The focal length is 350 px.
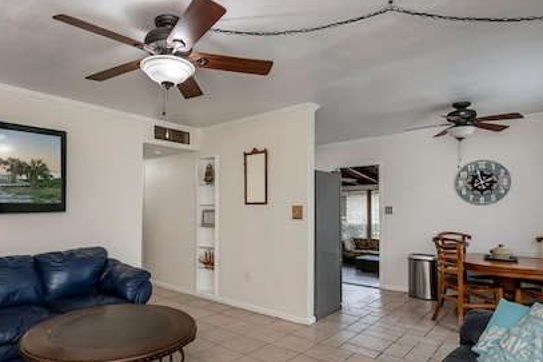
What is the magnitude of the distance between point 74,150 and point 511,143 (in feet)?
18.9

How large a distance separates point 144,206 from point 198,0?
16.2 ft

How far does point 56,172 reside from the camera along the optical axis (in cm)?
357

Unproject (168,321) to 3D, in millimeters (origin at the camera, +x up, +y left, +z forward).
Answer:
(-1050, 774, 2415)

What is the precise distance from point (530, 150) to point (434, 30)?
11.4ft

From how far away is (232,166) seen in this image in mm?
4970

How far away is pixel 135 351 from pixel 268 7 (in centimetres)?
223

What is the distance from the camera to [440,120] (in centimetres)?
542

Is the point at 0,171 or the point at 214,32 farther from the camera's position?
the point at 0,171

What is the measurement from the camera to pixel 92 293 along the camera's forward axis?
3.21 metres

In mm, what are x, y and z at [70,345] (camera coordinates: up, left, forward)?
(-1010, 1241, 1887)

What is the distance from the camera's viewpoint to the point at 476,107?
4.87 meters

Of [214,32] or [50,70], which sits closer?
[214,32]

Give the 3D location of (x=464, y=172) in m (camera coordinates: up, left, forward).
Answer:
(0.07, -2.79, 5.66)

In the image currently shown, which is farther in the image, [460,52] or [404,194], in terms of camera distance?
[404,194]

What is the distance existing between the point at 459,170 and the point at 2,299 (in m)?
6.03

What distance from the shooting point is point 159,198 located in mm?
5810

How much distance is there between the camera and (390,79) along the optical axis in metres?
3.68

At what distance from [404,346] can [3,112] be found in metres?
4.70

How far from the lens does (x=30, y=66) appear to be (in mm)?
2868

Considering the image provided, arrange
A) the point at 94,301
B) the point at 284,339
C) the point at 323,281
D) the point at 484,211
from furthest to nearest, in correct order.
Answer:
the point at 484,211 → the point at 323,281 → the point at 284,339 → the point at 94,301

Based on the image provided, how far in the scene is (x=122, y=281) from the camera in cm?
315

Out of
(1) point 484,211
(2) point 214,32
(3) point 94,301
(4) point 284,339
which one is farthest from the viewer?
(1) point 484,211
